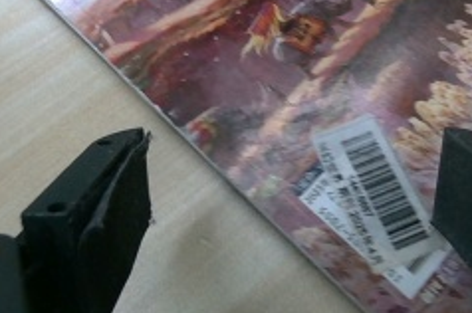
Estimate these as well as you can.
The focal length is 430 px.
**Quick check: width of the white barcode label near (377, 199)? (in centimetres)**
~1.9 cm

**Give me a length estimate for the white barcode label near (377, 199). (in centimetres)**
~4.0 cm

**The magazine near (328, 18) is how far from the white barcode label near (377, 199)? (in centimetres)**
~6.1 cm

